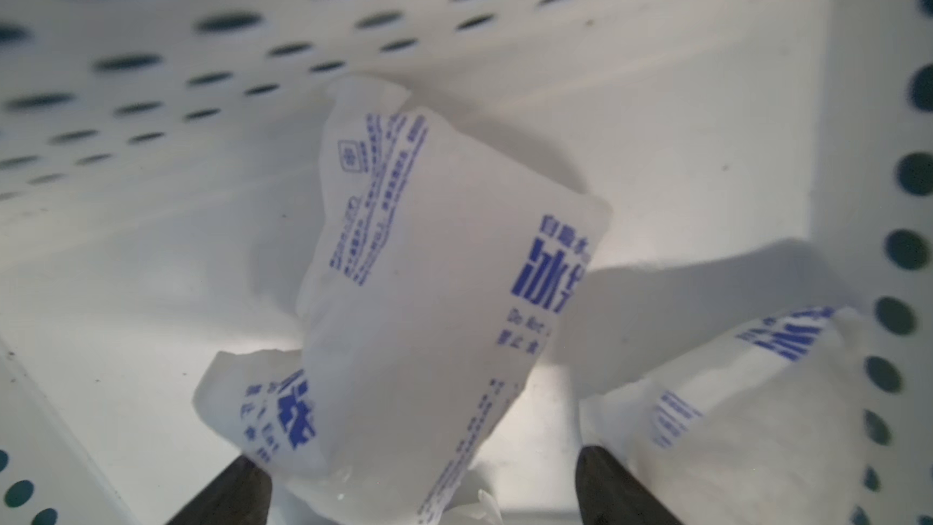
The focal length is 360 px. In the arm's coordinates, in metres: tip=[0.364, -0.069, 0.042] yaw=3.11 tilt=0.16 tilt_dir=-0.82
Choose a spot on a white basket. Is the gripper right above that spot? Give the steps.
White basket: pixel (702, 50)
Going straight down, the gripper lands at: (434, 378)
Error right in the picture: about 0.057 m
Error up in the picture: about 0.091 m
Picture right, in the arm's axes = (cos(yaw), sin(yaw)) = (cos(3.11), sin(3.11)) = (-1.000, 0.032)
Picture up, in the arm's axes = (-sin(yaw), cos(yaw)) = (-0.032, -1.000)
Move = error right * picture right + error up * picture up = 0.057 * (-1.000, 0.032) + 0.091 * (-0.032, -1.000) = (-0.060, -0.089) m
Target = tip + move = (0.364, -0.069) + (-0.060, -0.089) = (0.304, -0.158) m
Distance to move = sqrt((-0.060)^2 + (-0.089)^2) = 0.107 m
Lined up (within 0.02 m)? 0.107 >= 0.02, so no
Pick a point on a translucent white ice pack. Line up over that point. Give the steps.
Translucent white ice pack: pixel (688, 436)
Going straight down, the gripper lands at: (434, 378)
Error right in the picture: about 0.064 m
Error up in the picture: about 0.009 m (measured parallel to the ground, though from here the point appears below the landing spot)
Picture right, in the arm's axes = (cos(yaw), sin(yaw)) = (cos(3.11), sin(3.11)) = (-1.000, 0.032)
Picture up, in the arm's axes = (-sin(yaw), cos(yaw)) = (-0.032, -1.000)
Move = error right * picture right + error up * picture up = 0.064 * (-1.000, 0.032) + 0.009 * (-0.032, -1.000) = (-0.064, -0.007) m
Target = tip + move = (0.364, -0.069) + (-0.064, -0.007) = (0.300, -0.076) m
Distance to move = sqrt((-0.064)^2 + (-0.007)^2) = 0.064 m
Lined up to begin with (within 0.02 m)? 0.064 >= 0.02, so no
